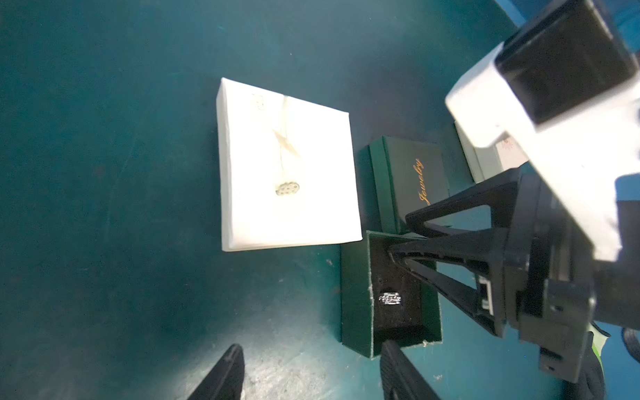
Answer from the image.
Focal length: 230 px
Q1. depth of pixel (229,312)
Report lengths in cm. Tell me briefly.
A1. Pixel (229,312) lies at roughly 14.0 cm from the camera.

Q2. how far away is pixel (533,87) from the camera in this shot
Report lengths in cm. Tell me briefly.
A2. Looking through the camera, pixel (533,87) is about 7.5 cm away.

Q3. Range to pixel (182,348), in cm? Tell me briefly.
A3. The distance from the camera to pixel (182,348) is 12.5 cm.

Q4. Relative to the camera, is pixel (232,207) nearer than pixel (571,175)? Return a boolean.
A4. False

Q5. Looking at this photo, would you say pixel (530,290) is nearer to the camera than pixel (369,153)? Return a boolean.
A5. True

Q6. How far apart, point to point, are pixel (182,348) and pixel (369,153), in cm? Tell me briefly.
A6. The vector from pixel (182,348) to pixel (369,153) has a length of 19.6 cm.

Q7. How far off is pixel (232,207) from pixel (533,87), in cm? Tell me briefly.
A7. The actual distance between pixel (533,87) and pixel (232,207) is close to 12.3 cm.

